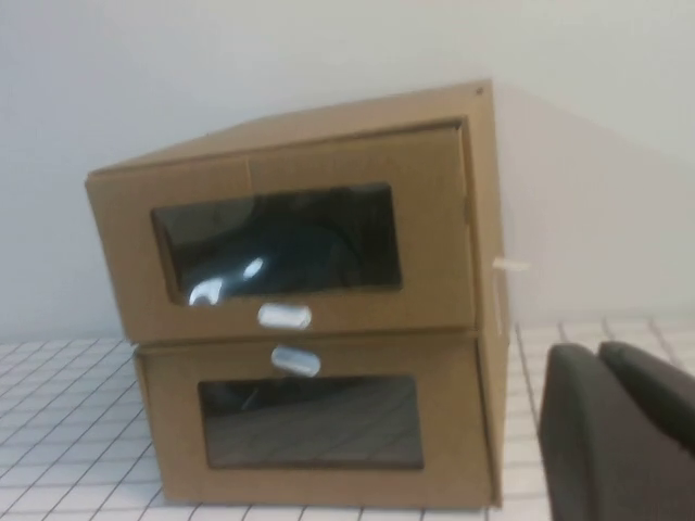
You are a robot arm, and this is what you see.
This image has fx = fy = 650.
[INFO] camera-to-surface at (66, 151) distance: 0.87 meters
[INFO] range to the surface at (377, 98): 0.75 meters
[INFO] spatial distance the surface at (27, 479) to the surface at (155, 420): 0.20 meters
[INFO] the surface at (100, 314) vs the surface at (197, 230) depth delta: 0.48 meters
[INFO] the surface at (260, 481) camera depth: 0.55 meters
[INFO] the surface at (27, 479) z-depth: 0.66 meters
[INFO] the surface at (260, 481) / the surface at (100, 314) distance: 0.51 meters
